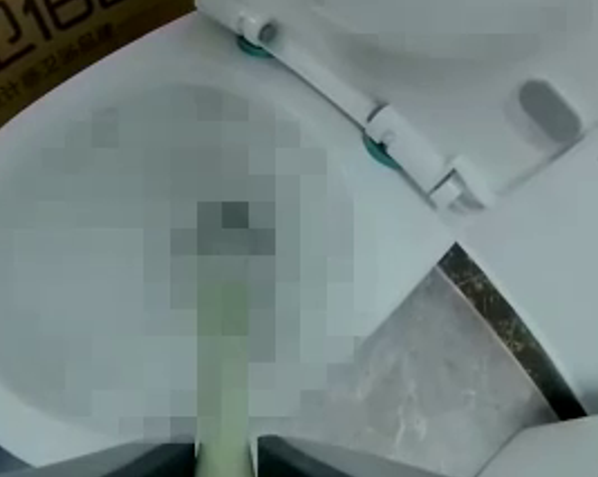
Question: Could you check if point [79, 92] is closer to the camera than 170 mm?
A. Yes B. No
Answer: B

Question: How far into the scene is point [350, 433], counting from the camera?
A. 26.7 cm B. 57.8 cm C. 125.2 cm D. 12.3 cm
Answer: B

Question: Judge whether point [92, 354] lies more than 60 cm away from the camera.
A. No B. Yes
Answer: A

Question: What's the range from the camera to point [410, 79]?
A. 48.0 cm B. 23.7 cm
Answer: B

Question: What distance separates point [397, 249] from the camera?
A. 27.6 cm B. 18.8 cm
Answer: A

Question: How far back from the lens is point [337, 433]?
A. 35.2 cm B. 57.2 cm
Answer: B

